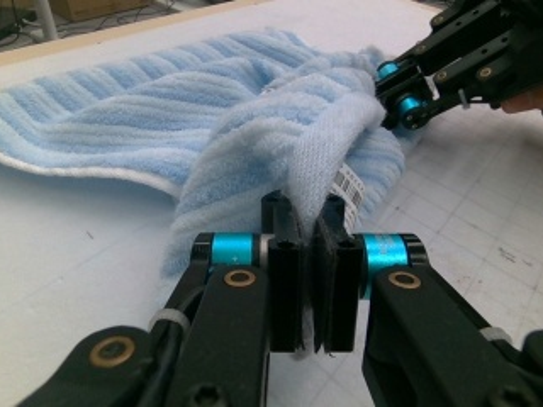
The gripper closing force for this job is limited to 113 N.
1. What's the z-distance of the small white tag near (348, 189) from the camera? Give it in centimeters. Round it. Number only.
14
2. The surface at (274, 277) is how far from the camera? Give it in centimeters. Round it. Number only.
8
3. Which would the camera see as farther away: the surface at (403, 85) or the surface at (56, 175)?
surface at (403, 85)
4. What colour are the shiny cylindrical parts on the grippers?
Bright metallic blue.
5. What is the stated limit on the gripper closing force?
113 N.
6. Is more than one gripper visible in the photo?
Yes, two are visible.
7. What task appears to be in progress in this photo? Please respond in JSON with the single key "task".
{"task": "manipulating a cloth with two robotic grippers"}
